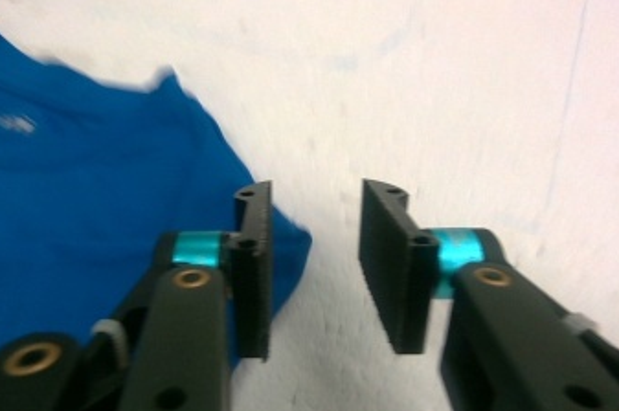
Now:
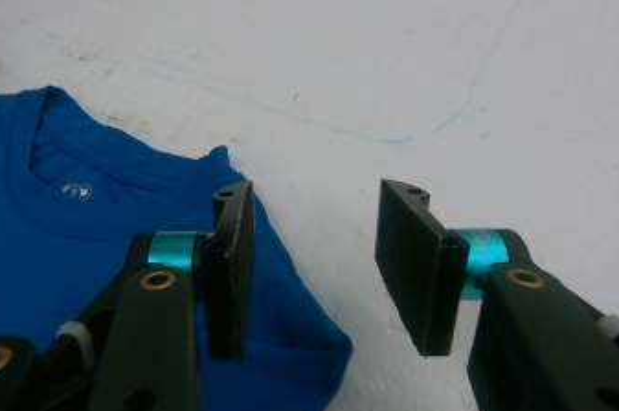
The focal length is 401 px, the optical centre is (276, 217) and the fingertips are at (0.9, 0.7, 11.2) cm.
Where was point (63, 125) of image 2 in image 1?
out of view
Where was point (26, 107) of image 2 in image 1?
out of view
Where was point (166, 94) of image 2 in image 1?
[106, 30]
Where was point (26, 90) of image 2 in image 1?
out of view
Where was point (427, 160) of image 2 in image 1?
[372, 86]
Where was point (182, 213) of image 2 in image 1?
[136, 144]
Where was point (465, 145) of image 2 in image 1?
[407, 72]
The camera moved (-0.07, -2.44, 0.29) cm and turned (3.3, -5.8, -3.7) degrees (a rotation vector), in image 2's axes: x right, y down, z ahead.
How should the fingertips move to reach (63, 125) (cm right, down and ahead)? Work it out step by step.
In image 1: out of view, so can't triangulate
Depth: about 21.4 cm
Right of the camera: about -11.5 cm
Down from the camera: about -5.0 cm
From the fingertips = (right, down, depth) - fingertips = (-11.5, -5.0, 21.4) - (0.9, 0.7, 11.2) = (-12.4, -5.7, 10.2) cm
Between the fingers? no
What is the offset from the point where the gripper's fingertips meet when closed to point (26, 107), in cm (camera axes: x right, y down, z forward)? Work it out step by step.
In image 1: out of view, so can't triangulate
Depth: about 22.3 cm
Right of the camera: about -14.1 cm
Down from the camera: about -6.2 cm
From the fingertips = (right, down, depth) - fingertips = (-14.1, -6.2, 22.3) - (0.9, 0.7, 11.2) = (-15.0, -6.9, 11.1) cm
Between the fingers? no
